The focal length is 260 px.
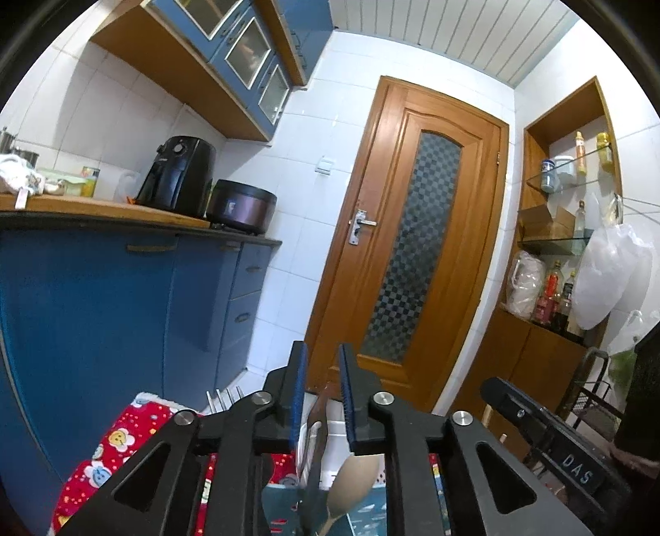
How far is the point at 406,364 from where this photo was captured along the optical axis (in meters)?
1.292

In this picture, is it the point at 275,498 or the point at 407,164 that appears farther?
the point at 407,164

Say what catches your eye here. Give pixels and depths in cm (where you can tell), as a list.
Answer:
- tan wooden spoon (354,479): 10.9 cm
- dark utensil handle (315,446)
- wooden door (408,247): 126.7 cm
- blue holder (284,508)
- air fryer (175,178): 68.5 cm

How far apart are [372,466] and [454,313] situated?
1.320 meters

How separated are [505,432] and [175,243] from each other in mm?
1276

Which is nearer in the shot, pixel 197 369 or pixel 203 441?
pixel 203 441

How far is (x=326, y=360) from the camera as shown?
131.9cm

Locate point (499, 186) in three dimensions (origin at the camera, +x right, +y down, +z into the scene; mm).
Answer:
(986, -487, 1196)

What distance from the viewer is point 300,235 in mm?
1327

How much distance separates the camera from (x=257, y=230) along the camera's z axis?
43.59 inches

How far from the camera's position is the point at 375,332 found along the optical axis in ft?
4.275

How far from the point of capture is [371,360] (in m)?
1.307

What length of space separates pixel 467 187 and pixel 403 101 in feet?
2.019

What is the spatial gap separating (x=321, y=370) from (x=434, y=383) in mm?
660

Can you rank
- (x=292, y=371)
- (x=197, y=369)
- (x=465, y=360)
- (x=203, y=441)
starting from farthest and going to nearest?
(x=465, y=360)
(x=197, y=369)
(x=292, y=371)
(x=203, y=441)

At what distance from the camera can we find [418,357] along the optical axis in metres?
1.285

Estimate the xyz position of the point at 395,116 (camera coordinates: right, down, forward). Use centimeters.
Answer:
(36.5, -85.2, 122.2)

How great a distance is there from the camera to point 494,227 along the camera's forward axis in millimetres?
1214
